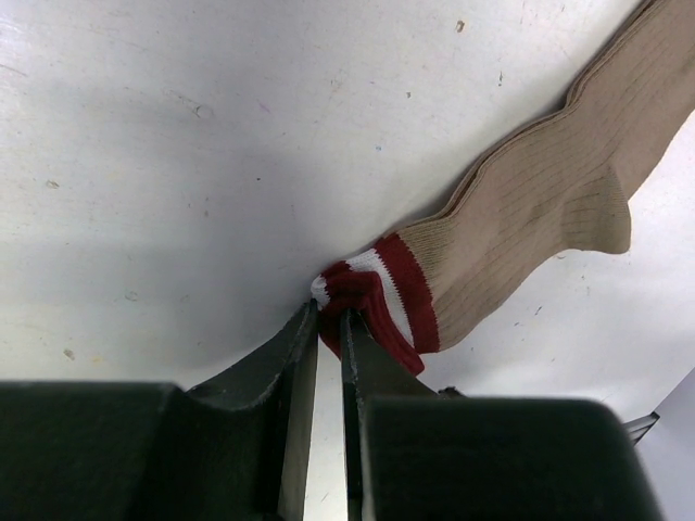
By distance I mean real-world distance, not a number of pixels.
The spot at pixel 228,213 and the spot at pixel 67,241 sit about 0.04m from each other.
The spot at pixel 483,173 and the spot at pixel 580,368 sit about 0.25m from each other.
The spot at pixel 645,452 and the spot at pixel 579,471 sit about 0.79m from each other.
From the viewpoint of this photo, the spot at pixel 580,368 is 0.33m away.
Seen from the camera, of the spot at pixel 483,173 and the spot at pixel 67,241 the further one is the spot at pixel 483,173.
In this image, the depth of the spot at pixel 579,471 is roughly 0.03m.
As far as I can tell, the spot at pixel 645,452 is 0.63m from the camera.
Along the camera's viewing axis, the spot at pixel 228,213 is 0.12m out.
